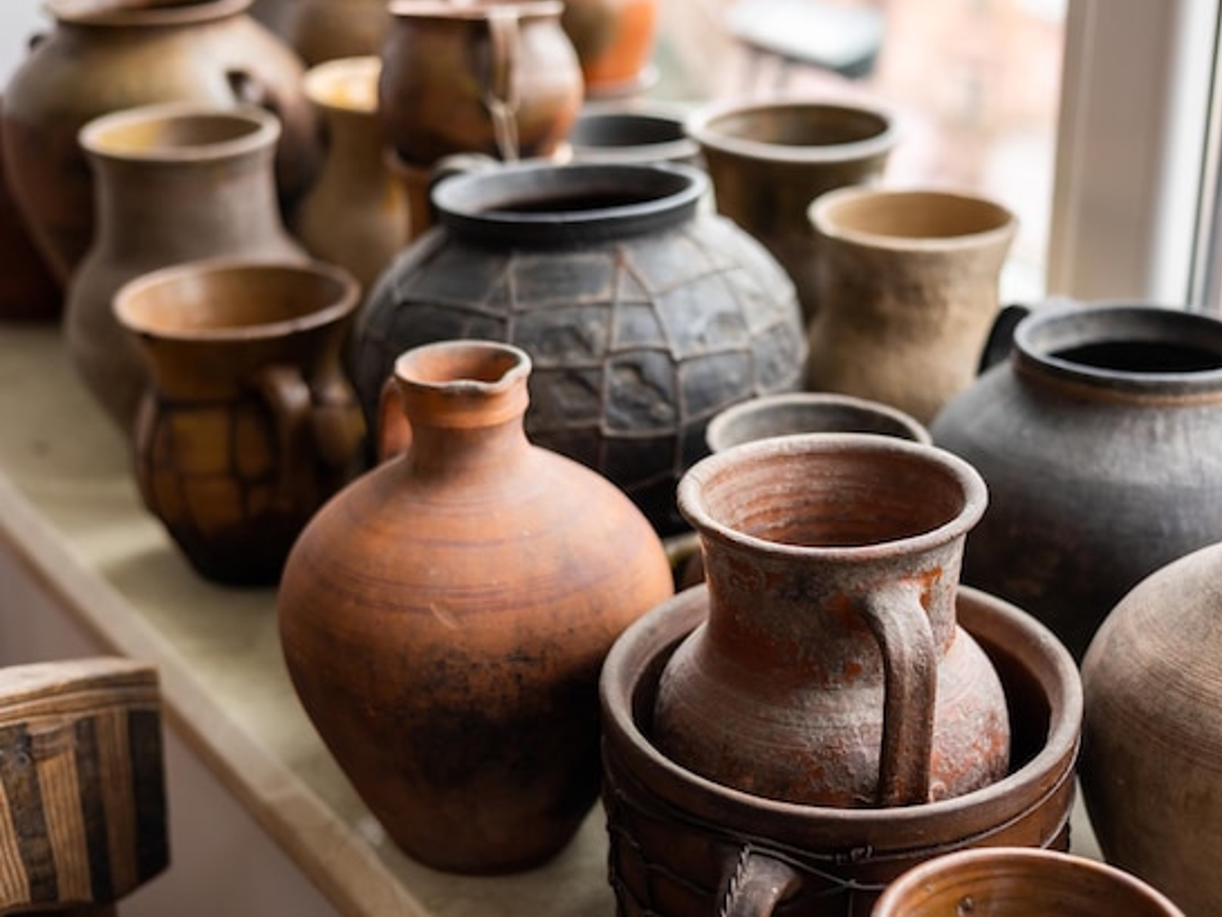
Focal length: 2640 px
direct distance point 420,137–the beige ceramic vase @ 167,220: 0.2 metres
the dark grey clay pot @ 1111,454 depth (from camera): 1.4 metres
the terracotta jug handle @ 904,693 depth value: 1.2 metres
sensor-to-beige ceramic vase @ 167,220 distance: 1.9 metres
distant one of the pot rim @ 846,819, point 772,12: point 772,12
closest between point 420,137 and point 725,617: point 725,617
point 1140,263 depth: 1.8 metres
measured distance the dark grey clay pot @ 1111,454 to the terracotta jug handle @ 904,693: 0.3 metres
